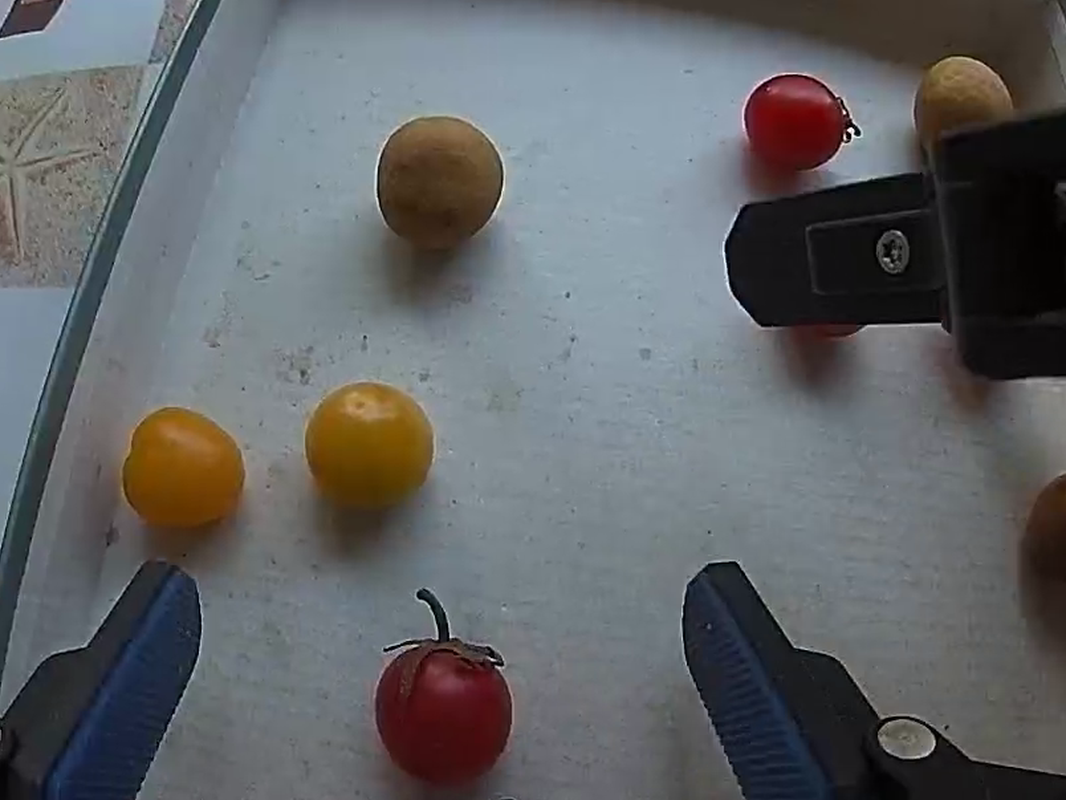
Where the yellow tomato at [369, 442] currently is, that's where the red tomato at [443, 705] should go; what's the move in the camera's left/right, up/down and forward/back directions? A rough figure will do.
12mm left, 38mm up, 17mm forward
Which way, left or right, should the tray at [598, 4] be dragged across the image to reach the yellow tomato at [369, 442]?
Left
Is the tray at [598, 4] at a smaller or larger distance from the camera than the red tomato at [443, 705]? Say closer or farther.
Farther
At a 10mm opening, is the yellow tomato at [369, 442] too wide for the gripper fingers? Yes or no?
Yes
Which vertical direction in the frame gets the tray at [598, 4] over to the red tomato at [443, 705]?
Down
